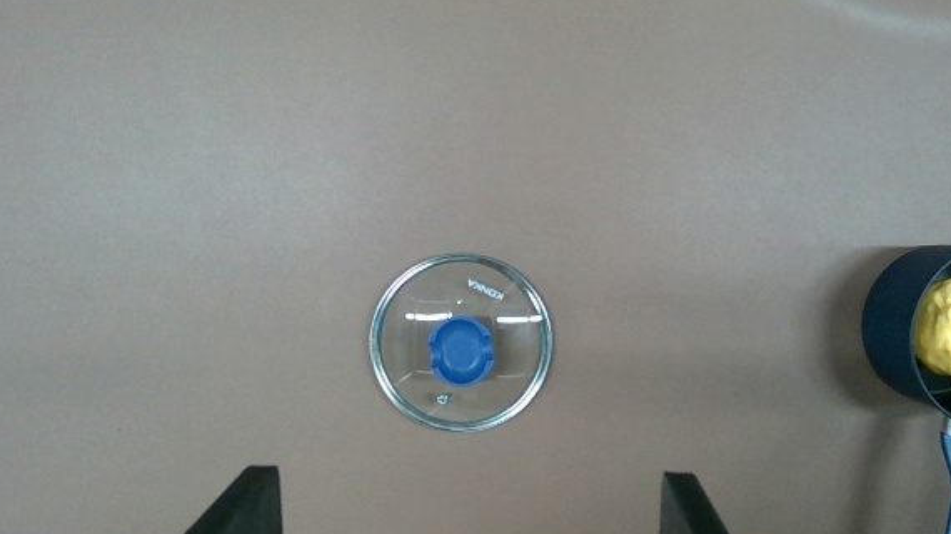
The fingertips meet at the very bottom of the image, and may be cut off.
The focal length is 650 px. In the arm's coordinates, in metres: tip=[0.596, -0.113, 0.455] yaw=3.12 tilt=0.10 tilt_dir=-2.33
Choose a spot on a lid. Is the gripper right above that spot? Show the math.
Lid: pixel (461, 332)
Going straight down, the gripper lands at: (469, 330)
Error right in the image ≈ -0.008 m
Error up in the image ≈ -0.002 m
Image right, in the arm's axes = (cos(yaw), sin(yaw)) = (cos(3.12), sin(3.12)) = (-1.000, 0.022)
Image up, in the arm's axes = (-sin(yaw), cos(yaw)) = (-0.022, -1.000)
Move = error right × image right + error up × image up = -0.008 × (-1.000, 0.022) + (-0.002) × (-0.022, -1.000) = (0.008, 0.002) m
New position = tip + move = (0.596, -0.113) + (0.008, 0.002) = (0.604, -0.111) m
Distance to move = √(0.008² + 0.002²) = 0.008 m
Lined up (within 0.02 m)? 0.008 < 0.02, so yes
